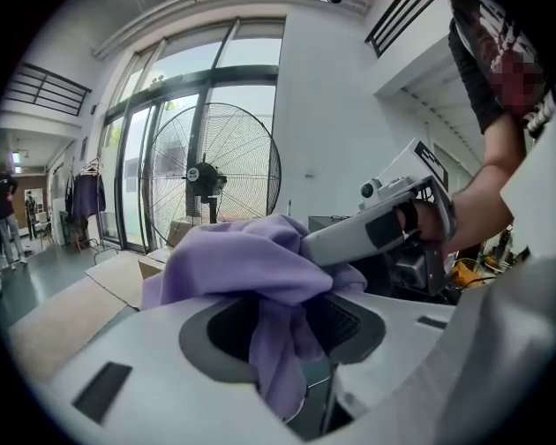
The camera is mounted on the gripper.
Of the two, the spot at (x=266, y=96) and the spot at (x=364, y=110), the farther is the spot at (x=266, y=96).
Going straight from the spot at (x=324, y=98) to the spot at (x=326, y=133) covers 16.6 in.
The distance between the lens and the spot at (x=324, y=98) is 40.0 in.
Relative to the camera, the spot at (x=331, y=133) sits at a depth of 43.4 in.
